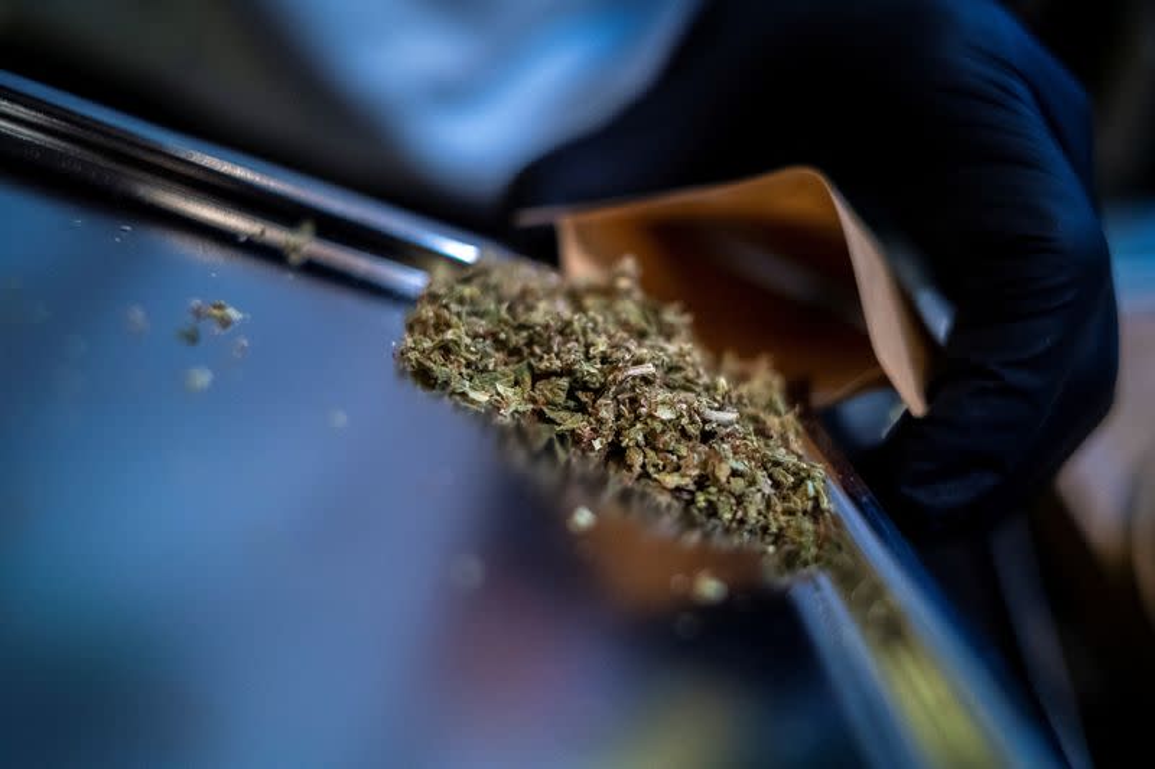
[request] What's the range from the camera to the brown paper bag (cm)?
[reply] 22.1
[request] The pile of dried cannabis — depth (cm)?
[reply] 15.7
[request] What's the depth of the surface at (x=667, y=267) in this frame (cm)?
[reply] 22.0
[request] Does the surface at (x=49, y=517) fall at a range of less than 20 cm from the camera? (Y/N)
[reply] Y
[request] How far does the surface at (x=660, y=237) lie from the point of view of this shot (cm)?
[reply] 22.2
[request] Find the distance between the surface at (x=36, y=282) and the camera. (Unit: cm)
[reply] 16.3
